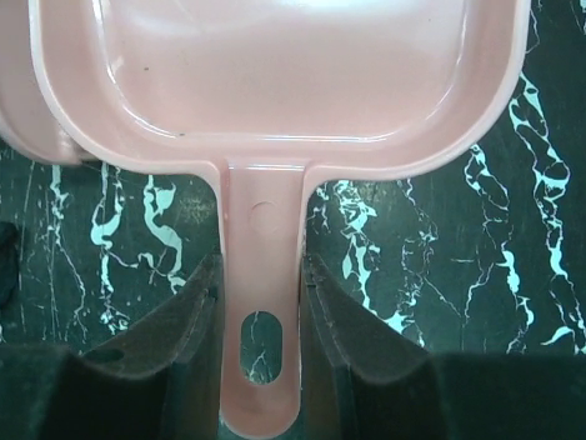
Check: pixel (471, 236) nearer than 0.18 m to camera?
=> no
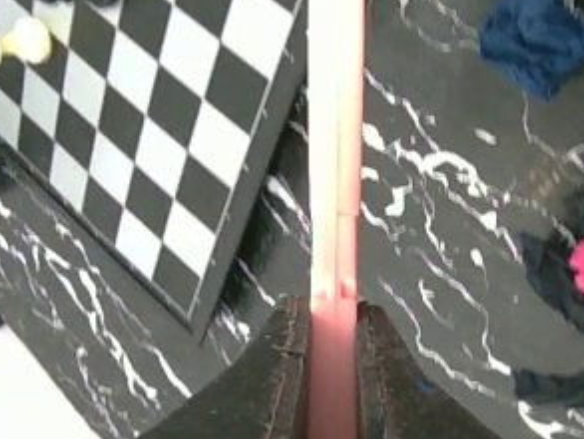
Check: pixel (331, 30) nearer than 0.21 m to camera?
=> yes
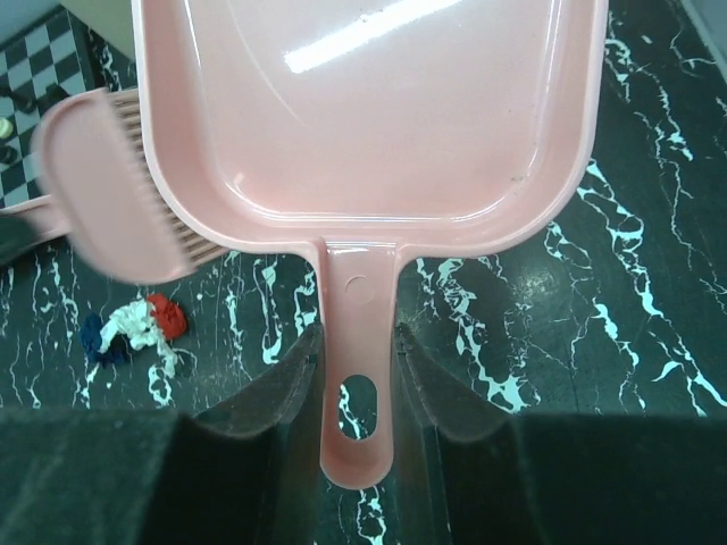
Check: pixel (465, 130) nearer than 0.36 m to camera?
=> yes
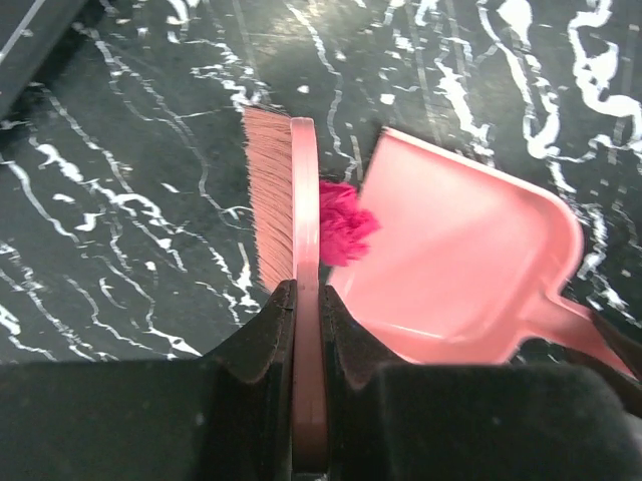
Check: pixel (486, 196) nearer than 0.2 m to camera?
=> no
